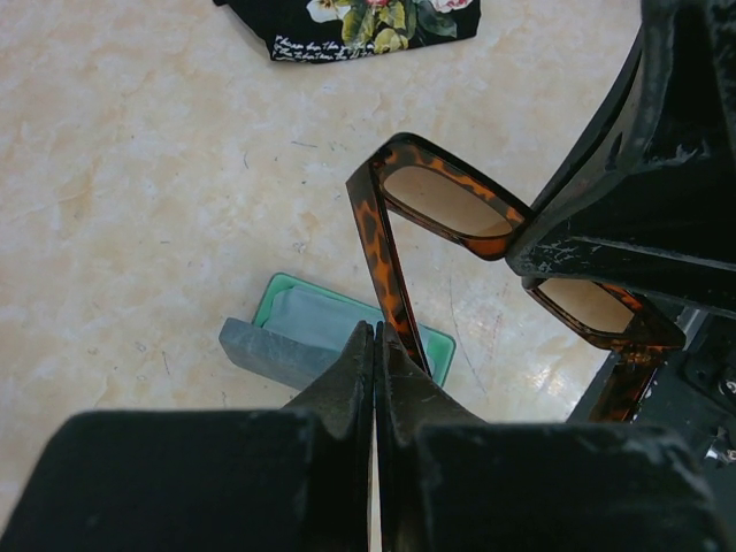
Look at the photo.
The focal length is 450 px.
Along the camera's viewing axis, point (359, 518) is 6.7 centimeters out.
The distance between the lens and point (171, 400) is 35.7 centimeters.
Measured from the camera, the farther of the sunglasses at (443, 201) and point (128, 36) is point (128, 36).
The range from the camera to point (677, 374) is 37.9 centimeters.
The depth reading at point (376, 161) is 14.2 centimeters.
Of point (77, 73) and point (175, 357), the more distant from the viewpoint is point (77, 73).
